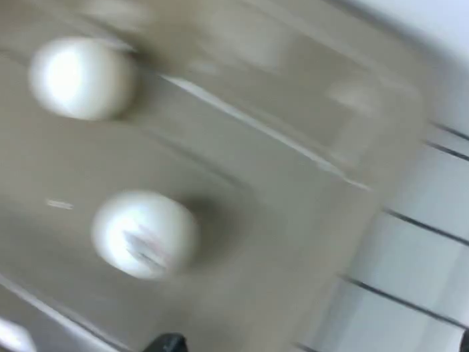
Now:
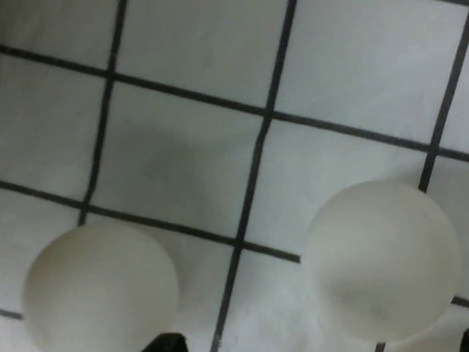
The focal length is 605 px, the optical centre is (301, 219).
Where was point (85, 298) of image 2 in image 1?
out of view
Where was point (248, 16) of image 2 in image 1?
[411, 337]
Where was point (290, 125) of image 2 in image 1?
out of view
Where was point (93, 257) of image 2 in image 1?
out of view
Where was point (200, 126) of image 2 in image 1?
out of view
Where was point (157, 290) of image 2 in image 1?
out of view
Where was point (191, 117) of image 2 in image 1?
out of view
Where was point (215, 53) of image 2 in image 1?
out of view
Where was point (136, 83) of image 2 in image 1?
out of view
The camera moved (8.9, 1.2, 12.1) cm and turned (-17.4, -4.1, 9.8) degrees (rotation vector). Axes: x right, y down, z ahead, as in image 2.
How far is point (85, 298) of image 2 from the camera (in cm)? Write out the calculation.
Same point in image 1: out of view, so can't triangulate
Depth ≈ 14.7 cm
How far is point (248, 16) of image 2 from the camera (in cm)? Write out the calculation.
Same point in image 1: (411, 337)
Lens distortion: small
Without the rotation = (411, 337) rotated by (17.4, 4.1, -9.8) degrees = (458, 128)
Parallax in x = 458 - 248 = 210 px
Pixels from centre = 458 - 301 = 157 px
Depth = (focal length · move right - pixels from centre · move ahead) / parallax = (605 · 8.9 - 157 · 12.1) / 210 = (5384.5 - 1899.7) / 210 = 3484.8 / 210 = 16.6 cm
